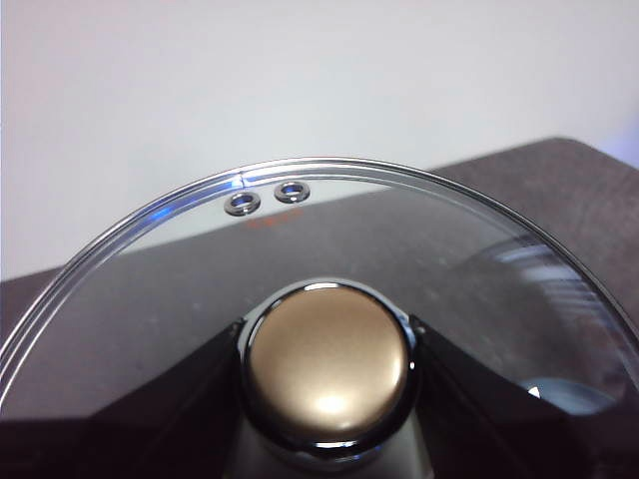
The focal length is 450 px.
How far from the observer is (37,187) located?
706 millimetres

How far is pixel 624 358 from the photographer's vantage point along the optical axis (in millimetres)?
153

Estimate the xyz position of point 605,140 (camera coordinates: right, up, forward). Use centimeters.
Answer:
(74.8, 26.9, 122.4)

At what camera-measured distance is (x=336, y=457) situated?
0.270ft

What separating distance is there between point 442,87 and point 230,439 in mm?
918

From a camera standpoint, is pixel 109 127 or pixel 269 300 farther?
pixel 109 127

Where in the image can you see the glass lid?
[171, 300]

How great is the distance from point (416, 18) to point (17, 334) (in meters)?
0.822

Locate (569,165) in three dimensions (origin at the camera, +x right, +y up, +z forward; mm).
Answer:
(546, 169, 1027)

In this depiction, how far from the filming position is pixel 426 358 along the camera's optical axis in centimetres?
10.1

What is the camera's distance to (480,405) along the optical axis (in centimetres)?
8.3

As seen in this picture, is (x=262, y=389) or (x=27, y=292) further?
(x=27, y=292)

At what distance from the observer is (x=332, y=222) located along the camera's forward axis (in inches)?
34.75

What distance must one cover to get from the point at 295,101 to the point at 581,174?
2.119 ft

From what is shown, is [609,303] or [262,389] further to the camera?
[609,303]

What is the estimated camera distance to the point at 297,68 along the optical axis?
77.1 cm

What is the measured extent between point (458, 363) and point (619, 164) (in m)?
1.132

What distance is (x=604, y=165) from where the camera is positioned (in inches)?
40.23
